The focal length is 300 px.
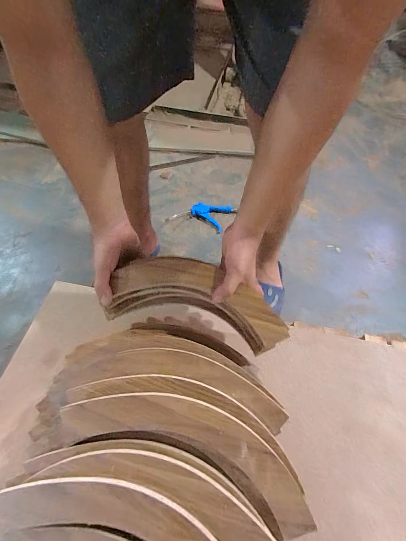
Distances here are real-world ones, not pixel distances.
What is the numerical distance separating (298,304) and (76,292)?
612mm

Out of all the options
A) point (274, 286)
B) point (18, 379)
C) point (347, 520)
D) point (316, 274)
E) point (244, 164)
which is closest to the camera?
point (347, 520)

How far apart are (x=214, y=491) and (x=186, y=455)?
0.170ft

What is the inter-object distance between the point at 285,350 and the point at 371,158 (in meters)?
1.129

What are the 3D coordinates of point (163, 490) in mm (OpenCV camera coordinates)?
(-48, 269, 368)

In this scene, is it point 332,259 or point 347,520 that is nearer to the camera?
point 347,520

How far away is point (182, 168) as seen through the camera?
3.765ft

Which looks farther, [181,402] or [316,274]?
[316,274]

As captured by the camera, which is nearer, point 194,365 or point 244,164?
point 194,365

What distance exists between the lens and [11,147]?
1.209 metres

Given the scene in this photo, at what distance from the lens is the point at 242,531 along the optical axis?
35.1 centimetres

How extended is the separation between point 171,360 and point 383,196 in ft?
3.841

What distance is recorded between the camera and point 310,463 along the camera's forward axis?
524mm

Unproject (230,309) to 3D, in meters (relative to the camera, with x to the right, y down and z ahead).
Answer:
(0.046, 0.066, 0.510)

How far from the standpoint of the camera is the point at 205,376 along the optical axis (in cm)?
43.7

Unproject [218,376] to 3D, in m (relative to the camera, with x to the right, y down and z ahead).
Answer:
(0.023, 0.154, 0.438)

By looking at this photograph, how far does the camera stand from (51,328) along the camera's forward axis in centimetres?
63.8

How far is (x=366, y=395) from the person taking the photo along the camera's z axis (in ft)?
1.931

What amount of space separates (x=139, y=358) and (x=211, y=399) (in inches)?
4.90

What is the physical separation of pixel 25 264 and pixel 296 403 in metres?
0.826

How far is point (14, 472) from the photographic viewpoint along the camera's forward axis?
498 mm

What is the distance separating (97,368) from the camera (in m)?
0.454

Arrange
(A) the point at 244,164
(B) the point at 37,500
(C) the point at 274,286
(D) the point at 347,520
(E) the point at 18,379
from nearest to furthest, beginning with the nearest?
(B) the point at 37,500 → (D) the point at 347,520 → (E) the point at 18,379 → (C) the point at 274,286 → (A) the point at 244,164
